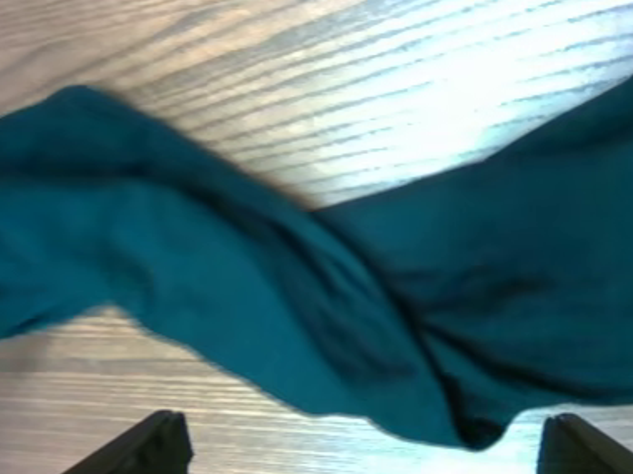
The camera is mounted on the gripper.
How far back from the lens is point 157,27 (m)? 0.301
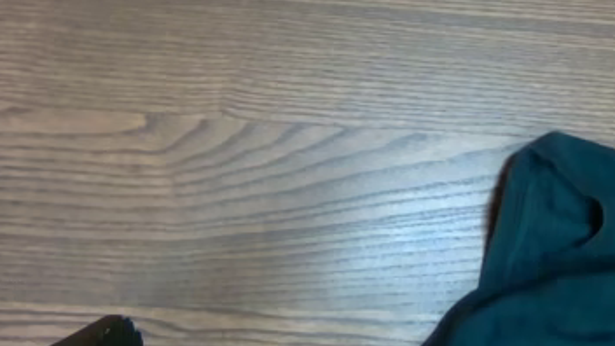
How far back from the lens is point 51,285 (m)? 0.376
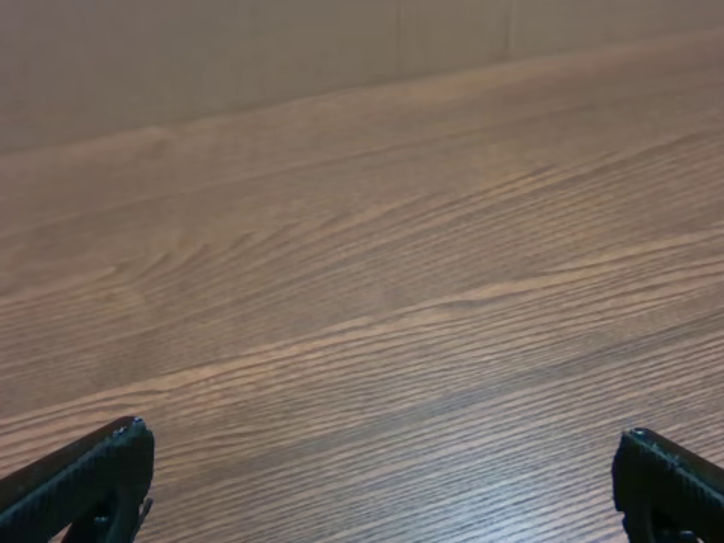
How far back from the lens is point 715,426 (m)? 0.240
